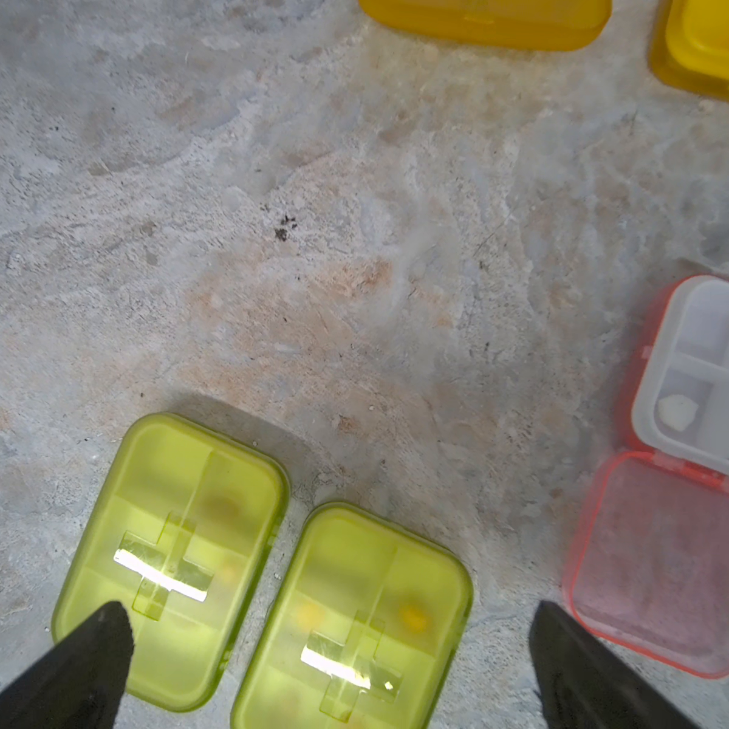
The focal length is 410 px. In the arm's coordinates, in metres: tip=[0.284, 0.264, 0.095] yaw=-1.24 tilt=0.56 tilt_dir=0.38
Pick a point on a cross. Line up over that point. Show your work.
Cross: at (168, 573)
Where the gripper would land: (330, 541)
Offset right in the picture ≈ -0.063 m
Offset up in the picture ≈ -0.011 m
Picture right, in the arm's axes = (cos(yaw), sin(yaw)) = (cos(-1.24), sin(-1.24)) = (0.325, -0.946)
Picture up, in the arm's axes = (-sin(yaw), cos(yaw)) = (0.946, 0.325)
Move = offset right × picture right + offset up × picture up = -0.063 × (0.325, -0.946) + (-0.011) × (0.946, 0.325) = (-0.031, 0.056) m
Target = tip + move = (0.284, 0.264) + (-0.031, 0.056) = (0.253, 0.320) m
Distance to move = √((-0.031)² + 0.056²) = 0.064 m
Lined up before moving (within 0.02 m)? 0.064 ≥ 0.02, so no
